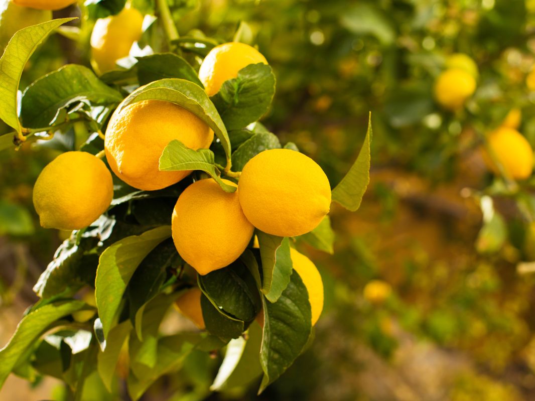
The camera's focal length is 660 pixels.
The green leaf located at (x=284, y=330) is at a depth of 45 centimeters.
